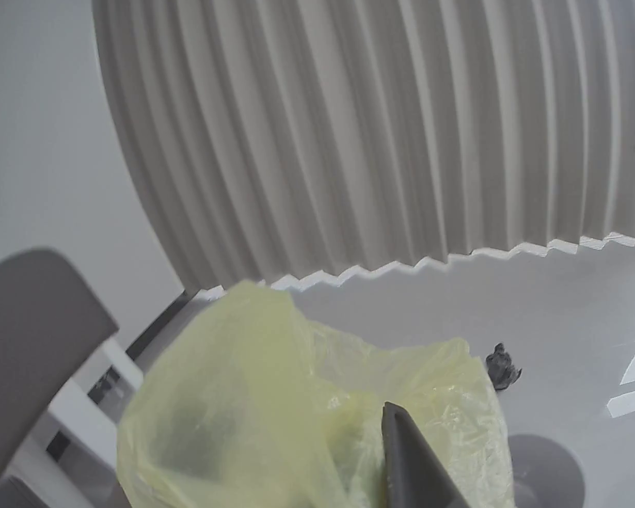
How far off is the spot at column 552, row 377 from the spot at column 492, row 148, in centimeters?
Somewhere around 102.8 cm.
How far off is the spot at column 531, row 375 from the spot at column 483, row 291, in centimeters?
Somewhere around 46.2 cm.
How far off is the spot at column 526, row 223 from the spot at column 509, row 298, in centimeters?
Somewhere around 51.1 cm.
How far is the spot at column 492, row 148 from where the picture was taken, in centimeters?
I'd estimate 105.4 cm.
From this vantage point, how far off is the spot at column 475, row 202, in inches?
The spot at column 475, row 202 sits about 47.4 in away.
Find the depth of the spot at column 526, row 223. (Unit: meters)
1.130 m or so.
